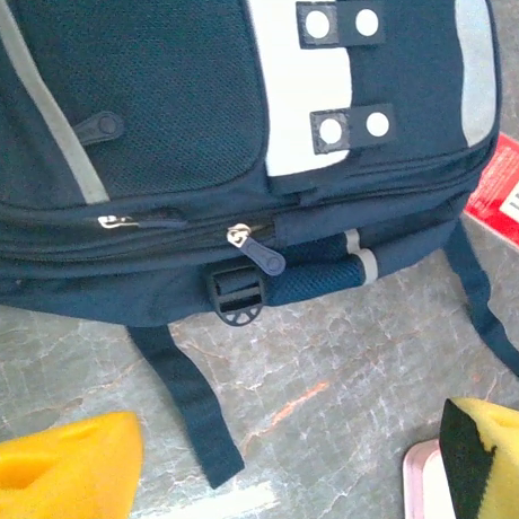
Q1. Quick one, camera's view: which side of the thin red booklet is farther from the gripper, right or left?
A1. right

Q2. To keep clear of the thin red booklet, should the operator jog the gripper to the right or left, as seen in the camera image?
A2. left

